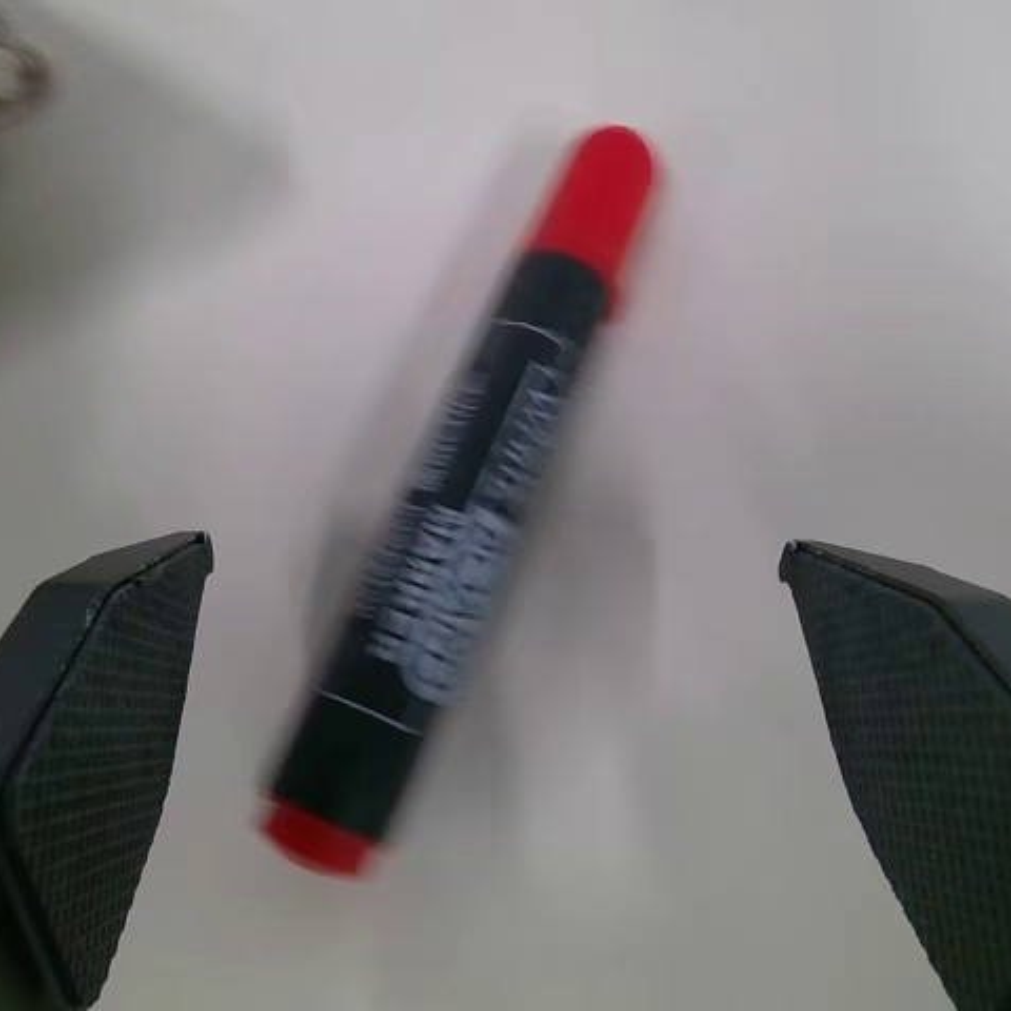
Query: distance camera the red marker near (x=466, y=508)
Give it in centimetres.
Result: 11.4
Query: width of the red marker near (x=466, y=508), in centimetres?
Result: 1.7
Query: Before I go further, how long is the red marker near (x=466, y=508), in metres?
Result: 0.119
